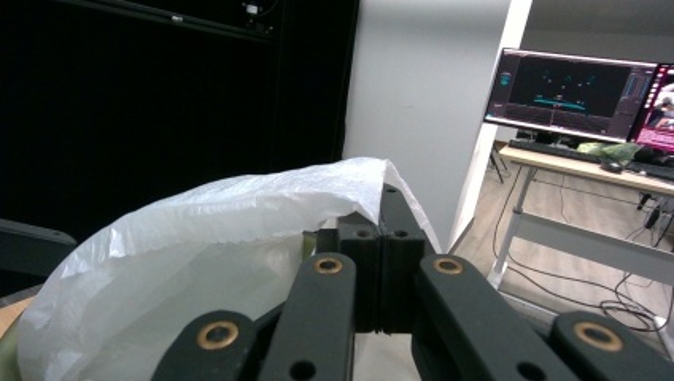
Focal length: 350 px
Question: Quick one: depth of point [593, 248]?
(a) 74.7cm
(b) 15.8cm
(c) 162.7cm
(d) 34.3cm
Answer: (c)

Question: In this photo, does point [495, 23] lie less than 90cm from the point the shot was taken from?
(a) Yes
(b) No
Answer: (b)

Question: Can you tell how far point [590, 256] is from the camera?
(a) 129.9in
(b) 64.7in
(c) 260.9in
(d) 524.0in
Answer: (b)

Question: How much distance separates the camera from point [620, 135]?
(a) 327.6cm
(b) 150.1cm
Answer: (b)

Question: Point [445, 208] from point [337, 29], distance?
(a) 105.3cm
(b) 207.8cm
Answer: (a)

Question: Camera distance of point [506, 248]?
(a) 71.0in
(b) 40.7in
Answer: (a)

